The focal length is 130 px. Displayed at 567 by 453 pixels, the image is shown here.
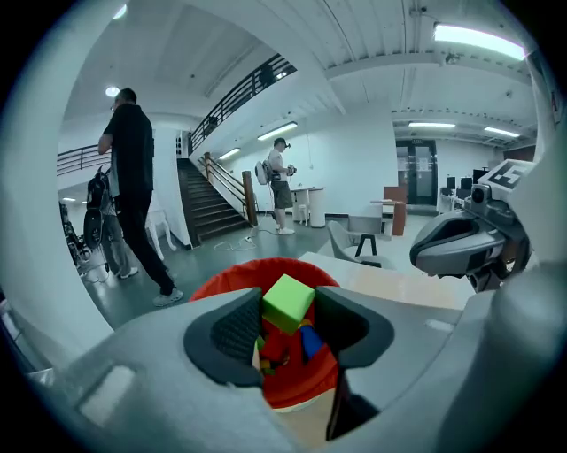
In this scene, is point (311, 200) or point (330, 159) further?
point (330, 159)

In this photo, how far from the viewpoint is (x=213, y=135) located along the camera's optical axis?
3.336m

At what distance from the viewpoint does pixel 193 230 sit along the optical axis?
2.009 metres

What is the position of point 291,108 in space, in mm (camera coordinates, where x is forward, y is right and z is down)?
(2410, 104, -2511)

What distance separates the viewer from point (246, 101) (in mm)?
2360

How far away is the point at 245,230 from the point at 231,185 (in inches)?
53.84

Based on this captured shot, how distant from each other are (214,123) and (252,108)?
225.0 cm

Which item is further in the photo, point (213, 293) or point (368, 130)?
point (368, 130)

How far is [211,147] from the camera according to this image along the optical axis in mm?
3587

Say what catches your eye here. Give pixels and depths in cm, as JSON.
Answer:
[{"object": "green block", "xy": [289, 302], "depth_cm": 8.5}, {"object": "table", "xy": [379, 284], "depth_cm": 34.3}, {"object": "container", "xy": [225, 280], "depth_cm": 17.5}]

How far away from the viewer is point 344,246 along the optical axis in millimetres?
1061

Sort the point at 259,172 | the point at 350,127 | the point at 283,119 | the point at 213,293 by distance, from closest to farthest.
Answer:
the point at 213,293 < the point at 259,172 < the point at 350,127 < the point at 283,119

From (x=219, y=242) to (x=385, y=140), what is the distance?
3.876 meters

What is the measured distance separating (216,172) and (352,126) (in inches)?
153.43

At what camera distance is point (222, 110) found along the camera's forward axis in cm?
297.2

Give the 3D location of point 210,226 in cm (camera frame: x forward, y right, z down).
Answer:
(258.4, -159.2, 9.9)

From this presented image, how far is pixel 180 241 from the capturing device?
2276 millimetres

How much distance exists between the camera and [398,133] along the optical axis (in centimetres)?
293.5
